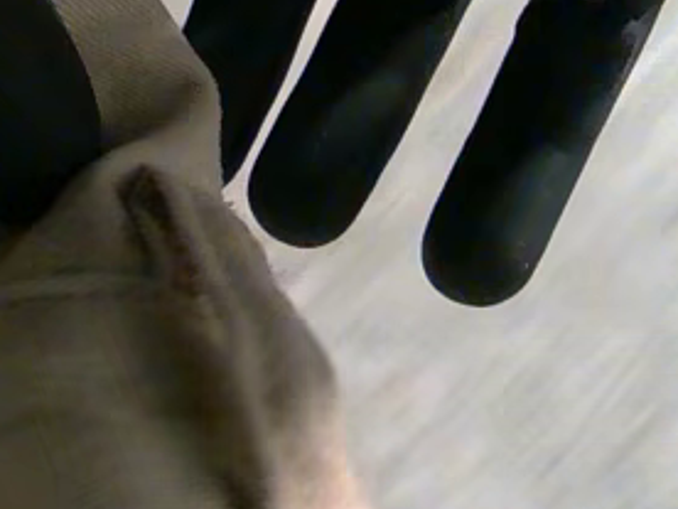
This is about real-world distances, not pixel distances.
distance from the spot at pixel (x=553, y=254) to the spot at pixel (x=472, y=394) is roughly 12.5 cm
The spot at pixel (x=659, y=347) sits 73.9 cm from the camera.
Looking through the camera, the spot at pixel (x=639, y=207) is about 77.5 cm away.
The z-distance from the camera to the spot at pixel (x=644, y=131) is 79.6 cm.
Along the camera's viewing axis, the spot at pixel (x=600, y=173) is 78.5 cm out.
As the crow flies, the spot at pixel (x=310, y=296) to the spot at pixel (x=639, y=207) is 25.6 cm.
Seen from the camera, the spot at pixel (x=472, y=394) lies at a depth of 73.1 cm.
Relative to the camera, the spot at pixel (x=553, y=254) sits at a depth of 76.4 cm.
